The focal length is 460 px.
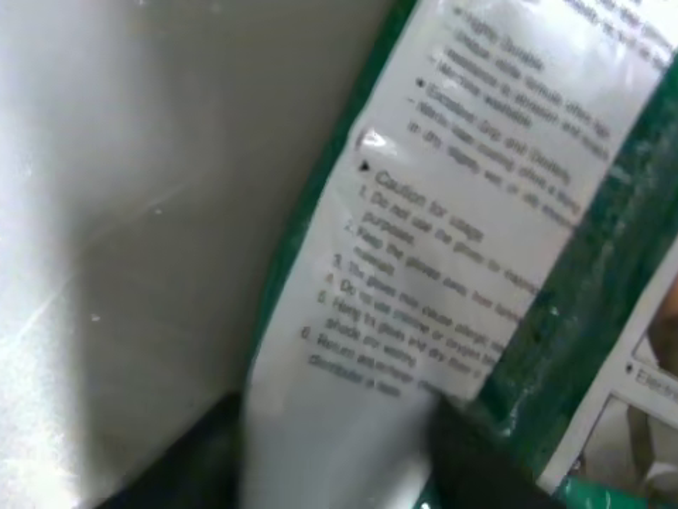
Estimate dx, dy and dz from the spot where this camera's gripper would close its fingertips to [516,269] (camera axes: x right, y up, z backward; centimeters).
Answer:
(4.0, 3.1, -0.2)

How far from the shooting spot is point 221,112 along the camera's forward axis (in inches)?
3.38

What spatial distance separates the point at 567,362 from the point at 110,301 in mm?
95

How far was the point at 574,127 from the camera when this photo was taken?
0.321 feet

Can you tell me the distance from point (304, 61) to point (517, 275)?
6.1 cm

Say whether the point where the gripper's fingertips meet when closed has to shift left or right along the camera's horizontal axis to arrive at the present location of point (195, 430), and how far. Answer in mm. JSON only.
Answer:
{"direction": "left", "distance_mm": 21}

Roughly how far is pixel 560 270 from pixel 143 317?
0.284ft

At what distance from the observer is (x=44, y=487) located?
8.6 centimetres

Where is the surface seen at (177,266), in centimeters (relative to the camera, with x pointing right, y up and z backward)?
(-3.1, -0.2, -8.7)

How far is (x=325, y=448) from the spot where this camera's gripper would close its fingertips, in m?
0.007

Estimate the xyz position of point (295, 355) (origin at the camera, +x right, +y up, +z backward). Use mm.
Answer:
(-8, -20, -90)

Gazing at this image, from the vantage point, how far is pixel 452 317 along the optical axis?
0.095m

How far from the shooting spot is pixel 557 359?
3.94 inches

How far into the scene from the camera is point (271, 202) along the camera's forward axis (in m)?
0.089

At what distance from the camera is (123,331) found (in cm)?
8.6

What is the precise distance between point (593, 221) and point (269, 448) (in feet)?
0.273

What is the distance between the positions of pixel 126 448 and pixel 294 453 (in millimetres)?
33

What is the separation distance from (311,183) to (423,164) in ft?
0.075

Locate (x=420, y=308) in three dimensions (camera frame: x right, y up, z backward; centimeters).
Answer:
(1.7, -1.1, -9.4)

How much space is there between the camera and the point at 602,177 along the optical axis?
0.100 meters

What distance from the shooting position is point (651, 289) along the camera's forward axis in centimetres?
10.3
